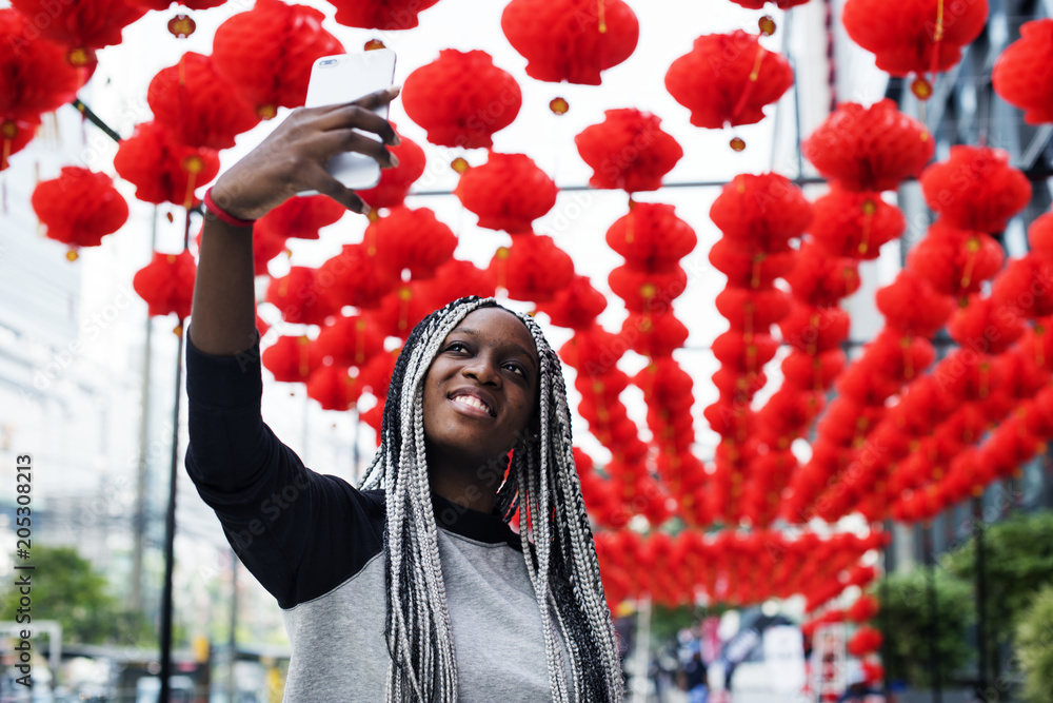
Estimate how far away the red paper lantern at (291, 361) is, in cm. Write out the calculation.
Opposite edges: (261, 358), (322, 358)
True span ~ 36.3 cm
Span in pixels = 322 - 261 = 61 px
Focal length ~ 960 px
Distance = focal length * true span / span in pixels = 960 * 36.3 / 61 = 571.3 cm
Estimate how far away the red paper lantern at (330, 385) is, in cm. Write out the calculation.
Opposite edges: (307, 387), (361, 387)
True span ~ 34.3 cm
Span in pixels = 361 - 307 = 54 px
Distance = focal length * true span / span in pixels = 960 * 34.3 / 54 = 609.8 cm
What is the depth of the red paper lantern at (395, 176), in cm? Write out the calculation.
Opposite edges: (417, 144), (372, 207)
True span ~ 32.9 cm
Span in pixels = sqrt((417 - 372)**2 + (207 - 144)**2) = 77 px
Distance = focal length * true span / span in pixels = 960 * 32.9 / 77 = 410.2 cm
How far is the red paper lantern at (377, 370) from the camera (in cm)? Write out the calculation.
Opposite edges: (396, 348), (381, 398)
True span ~ 31.7 cm
Span in pixels = sqrt((396 - 381)**2 + (398 - 348)**2) = 52 px
Distance = focal length * true span / span in pixels = 960 * 31.7 / 52 = 585.2 cm
